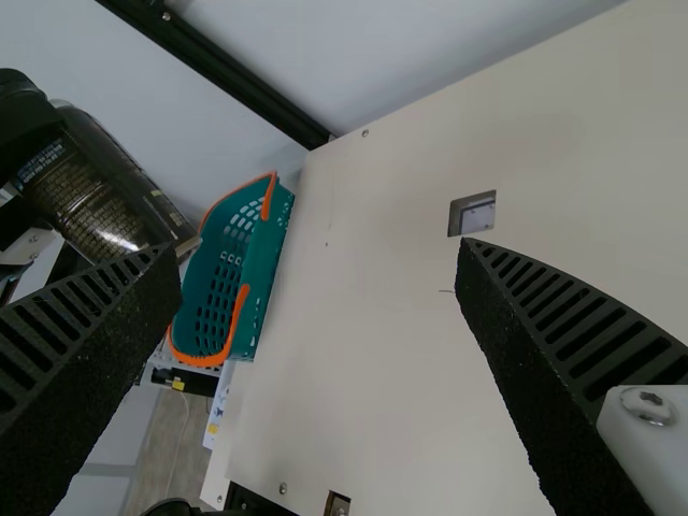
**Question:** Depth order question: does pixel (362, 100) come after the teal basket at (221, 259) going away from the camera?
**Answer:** Nope

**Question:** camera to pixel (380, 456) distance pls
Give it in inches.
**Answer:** ~18.6 in

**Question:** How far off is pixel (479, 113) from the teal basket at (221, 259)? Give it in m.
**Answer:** ~0.644 m

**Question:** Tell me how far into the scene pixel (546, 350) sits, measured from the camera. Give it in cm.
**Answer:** ~6.9 cm

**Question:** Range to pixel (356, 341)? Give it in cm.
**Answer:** ~56.3 cm

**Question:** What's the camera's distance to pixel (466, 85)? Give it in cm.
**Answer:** ~59.0 cm

